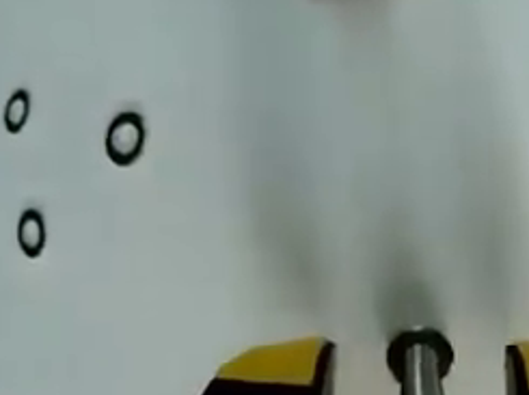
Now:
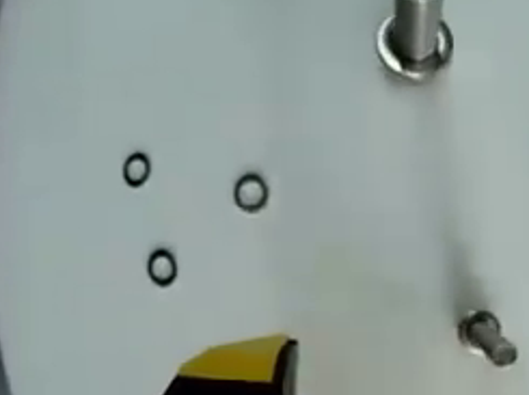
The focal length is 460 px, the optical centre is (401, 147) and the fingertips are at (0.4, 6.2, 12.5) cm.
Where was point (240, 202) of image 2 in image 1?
[112, 150]
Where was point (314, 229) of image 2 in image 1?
[202, 185]
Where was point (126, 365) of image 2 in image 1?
[1, 352]
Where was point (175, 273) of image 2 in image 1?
[44, 240]
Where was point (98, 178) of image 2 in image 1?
out of view
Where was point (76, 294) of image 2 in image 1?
out of view
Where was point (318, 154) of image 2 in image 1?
[213, 83]
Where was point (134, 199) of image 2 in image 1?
[12, 148]
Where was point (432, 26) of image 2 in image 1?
out of view
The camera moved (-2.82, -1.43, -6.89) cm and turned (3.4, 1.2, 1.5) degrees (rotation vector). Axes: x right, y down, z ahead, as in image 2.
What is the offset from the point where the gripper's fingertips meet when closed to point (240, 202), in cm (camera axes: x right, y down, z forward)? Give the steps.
In image 1: (112, 150)
Lens distortion: too large to triangulate
Depth ≈ 20.8 cm
Right of the camera ≈ -7.6 cm
Down from the camera ≈ 2.6 cm
Offset = (right, down, depth) − fingertips = (-7.6, 2.6, 20.8) − (0.4, 6.2, 12.5) = (-8.0, -3.6, 8.3) cm
Between the fingers? no
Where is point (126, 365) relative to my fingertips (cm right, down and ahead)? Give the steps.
In image 1: (1, 352)
Lens distortion: too large to triangulate
Depth ≈ 18.6 cm
Right of the camera ≈ -14.1 cm
Down from the camera ≈ 11.2 cm
Offset = (right, down, depth) − fingertips = (-14.1, 11.2, 18.6) − (0.4, 6.2, 12.5) = (-14.5, 5.0, 6.1) cm
Between the fingers? no
